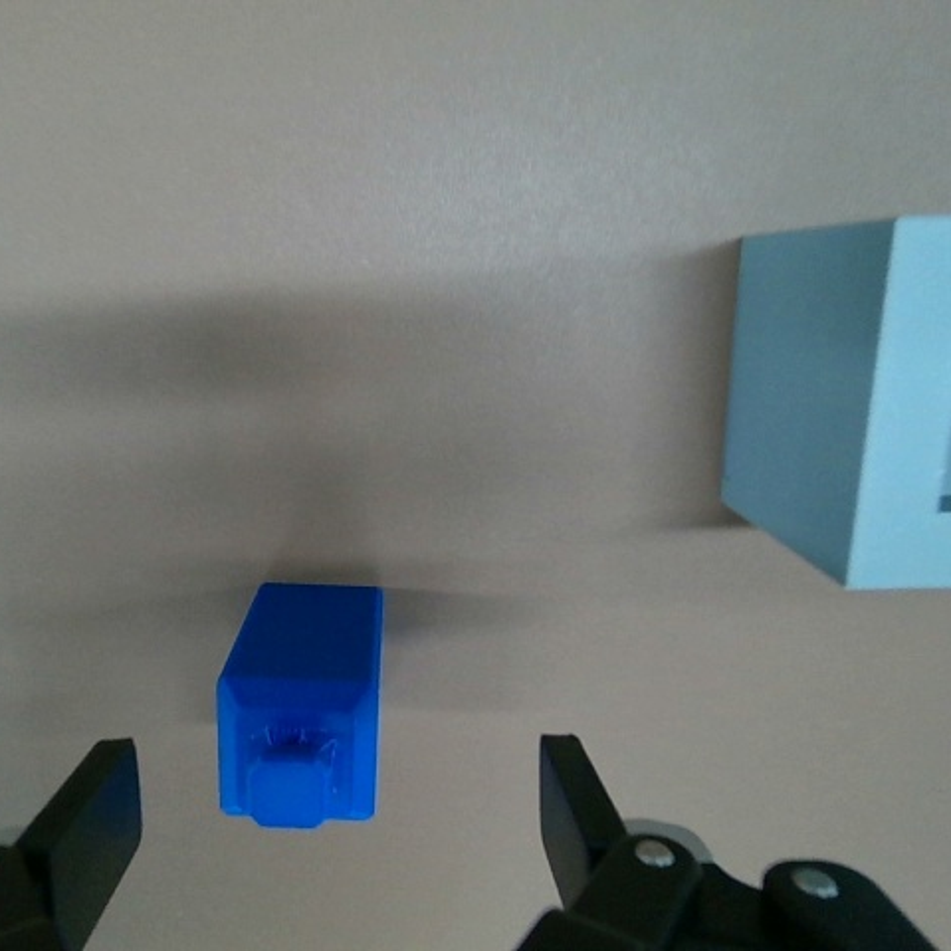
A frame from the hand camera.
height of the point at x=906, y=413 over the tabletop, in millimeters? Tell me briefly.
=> Relative to the tabletop, the height of the point at x=906, y=413 is 79 millimetres.
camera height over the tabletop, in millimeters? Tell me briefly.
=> The camera is 258 millimetres above the tabletop.
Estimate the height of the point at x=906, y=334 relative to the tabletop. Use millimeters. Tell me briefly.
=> Measured up from the tabletop, the point at x=906, y=334 is at 79 millimetres.
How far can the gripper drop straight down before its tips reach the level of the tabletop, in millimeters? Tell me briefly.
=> To bring its tips level with the tabletop, the hand must descend 122 millimetres.
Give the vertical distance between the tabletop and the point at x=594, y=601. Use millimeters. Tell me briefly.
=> The point at x=594, y=601 is 0 millimetres above the tabletop.
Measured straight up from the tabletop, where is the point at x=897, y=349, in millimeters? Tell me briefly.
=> The point at x=897, y=349 is 79 millimetres above the tabletop.
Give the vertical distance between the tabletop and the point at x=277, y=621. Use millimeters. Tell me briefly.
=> Measured up from the tabletop, the point at x=277, y=621 is at 28 millimetres.
